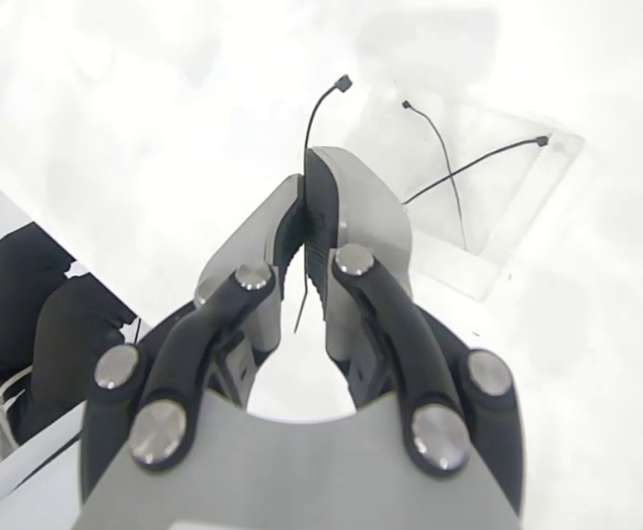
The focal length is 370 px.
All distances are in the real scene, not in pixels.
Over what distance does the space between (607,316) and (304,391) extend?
22.2 cm

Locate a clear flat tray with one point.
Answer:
[520,226]

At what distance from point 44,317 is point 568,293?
0.88 meters

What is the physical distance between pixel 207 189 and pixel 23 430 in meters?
0.86

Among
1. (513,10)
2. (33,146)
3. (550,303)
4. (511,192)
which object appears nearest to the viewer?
(513,10)

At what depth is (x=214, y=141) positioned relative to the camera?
25.5 centimetres

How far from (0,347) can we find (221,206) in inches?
32.19

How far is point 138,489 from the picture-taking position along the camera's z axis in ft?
0.20

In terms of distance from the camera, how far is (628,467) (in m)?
0.26

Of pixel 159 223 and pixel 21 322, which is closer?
pixel 159 223

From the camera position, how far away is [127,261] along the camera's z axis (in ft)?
1.18

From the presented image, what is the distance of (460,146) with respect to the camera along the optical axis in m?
0.20

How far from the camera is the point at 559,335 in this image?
238mm

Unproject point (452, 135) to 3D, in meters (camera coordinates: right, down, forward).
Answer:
(0.073, -0.073, 0.198)

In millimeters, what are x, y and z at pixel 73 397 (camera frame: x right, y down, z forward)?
(-473, 237, 762)

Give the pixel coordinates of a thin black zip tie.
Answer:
(343,85)

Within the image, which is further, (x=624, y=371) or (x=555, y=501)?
(x=555, y=501)

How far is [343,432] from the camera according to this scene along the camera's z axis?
6.8 centimetres

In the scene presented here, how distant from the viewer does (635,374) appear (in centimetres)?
23.3
